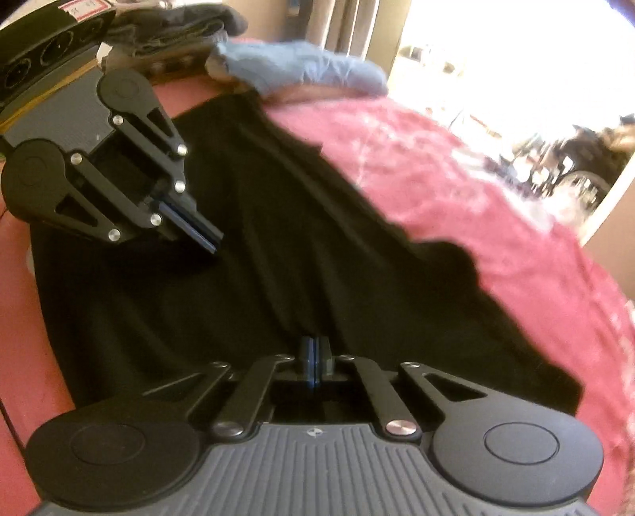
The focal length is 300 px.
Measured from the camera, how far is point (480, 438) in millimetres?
49

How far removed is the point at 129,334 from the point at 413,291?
0.583ft

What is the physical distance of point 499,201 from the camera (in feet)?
1.03

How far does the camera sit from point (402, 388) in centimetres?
8.7

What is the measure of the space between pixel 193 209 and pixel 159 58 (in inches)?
16.29

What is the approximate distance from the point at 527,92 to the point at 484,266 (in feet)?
6.93

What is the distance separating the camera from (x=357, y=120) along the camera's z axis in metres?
0.36

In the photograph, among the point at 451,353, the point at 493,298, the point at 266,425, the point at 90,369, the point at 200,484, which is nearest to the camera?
the point at 200,484

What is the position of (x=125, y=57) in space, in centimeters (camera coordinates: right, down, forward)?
(-32.5, -36.5, 31.1)

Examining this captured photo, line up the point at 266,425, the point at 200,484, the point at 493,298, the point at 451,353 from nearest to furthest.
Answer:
the point at 200,484 → the point at 266,425 → the point at 451,353 → the point at 493,298

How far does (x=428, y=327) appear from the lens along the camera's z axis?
0.560 ft

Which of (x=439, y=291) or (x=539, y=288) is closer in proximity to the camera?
(x=439, y=291)

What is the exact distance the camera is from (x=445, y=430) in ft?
0.18

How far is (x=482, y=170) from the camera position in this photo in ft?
1.18

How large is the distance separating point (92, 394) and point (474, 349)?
0.748 feet

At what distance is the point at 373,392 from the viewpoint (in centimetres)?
7.4

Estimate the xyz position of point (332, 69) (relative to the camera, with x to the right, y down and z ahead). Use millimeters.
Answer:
(22, -311, 368)

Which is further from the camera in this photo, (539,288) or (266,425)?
(539,288)

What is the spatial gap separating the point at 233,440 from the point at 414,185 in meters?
0.30

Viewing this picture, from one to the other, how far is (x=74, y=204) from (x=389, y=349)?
192mm

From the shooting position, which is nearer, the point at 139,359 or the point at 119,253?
the point at 139,359

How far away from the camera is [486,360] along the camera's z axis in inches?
6.30

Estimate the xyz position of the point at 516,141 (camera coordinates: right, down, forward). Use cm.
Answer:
(119.7, -80.5, 134.8)
